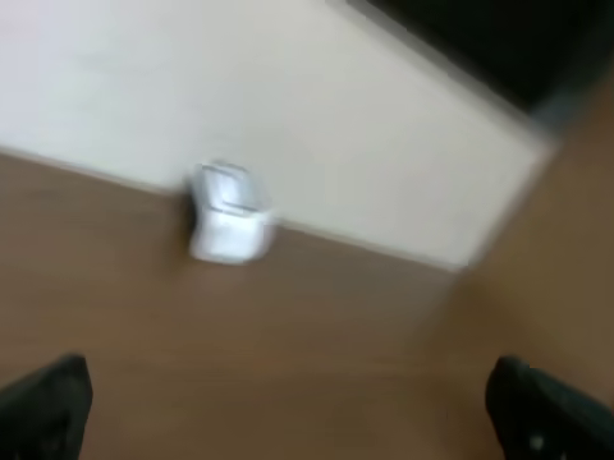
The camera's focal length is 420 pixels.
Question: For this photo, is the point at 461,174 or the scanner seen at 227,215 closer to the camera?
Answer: The scanner seen at 227,215.

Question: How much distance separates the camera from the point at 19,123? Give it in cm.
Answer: 48 cm.

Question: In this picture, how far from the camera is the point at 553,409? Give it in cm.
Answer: 7 cm.

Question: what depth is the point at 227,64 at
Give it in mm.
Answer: 553 mm.

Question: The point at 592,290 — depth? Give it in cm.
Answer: 83 cm.

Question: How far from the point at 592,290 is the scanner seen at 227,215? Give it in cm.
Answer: 75 cm.

